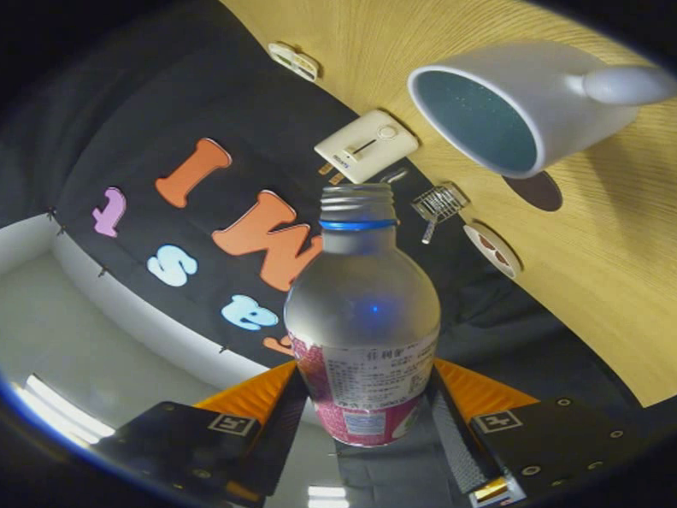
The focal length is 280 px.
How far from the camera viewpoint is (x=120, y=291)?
1.21 m

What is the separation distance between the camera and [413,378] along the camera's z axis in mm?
103

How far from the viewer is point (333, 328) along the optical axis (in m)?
0.09

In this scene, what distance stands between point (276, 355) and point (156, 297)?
698mm

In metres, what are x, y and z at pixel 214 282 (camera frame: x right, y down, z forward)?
(-0.511, 0.129, 1.064)

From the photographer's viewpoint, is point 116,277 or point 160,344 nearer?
point 116,277

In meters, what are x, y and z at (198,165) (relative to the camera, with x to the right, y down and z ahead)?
(-0.464, -0.336, 0.801)

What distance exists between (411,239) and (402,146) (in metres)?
0.62

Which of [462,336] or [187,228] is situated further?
[462,336]

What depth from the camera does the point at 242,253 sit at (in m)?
1.00

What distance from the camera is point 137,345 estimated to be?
56.05 inches

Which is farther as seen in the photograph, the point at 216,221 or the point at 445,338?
the point at 445,338

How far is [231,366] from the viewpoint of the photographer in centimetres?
154.8

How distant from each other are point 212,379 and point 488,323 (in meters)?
1.81

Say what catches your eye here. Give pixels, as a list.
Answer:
- wooden table (657, 253)
- small wire basket (438, 202)
- white cup (529, 103)
- dark round coaster (540, 191)
- clear plastic bottle (363, 321)

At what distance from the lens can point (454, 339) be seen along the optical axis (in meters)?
1.27

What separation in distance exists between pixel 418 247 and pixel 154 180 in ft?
3.42

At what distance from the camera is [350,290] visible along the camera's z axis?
0.314 feet
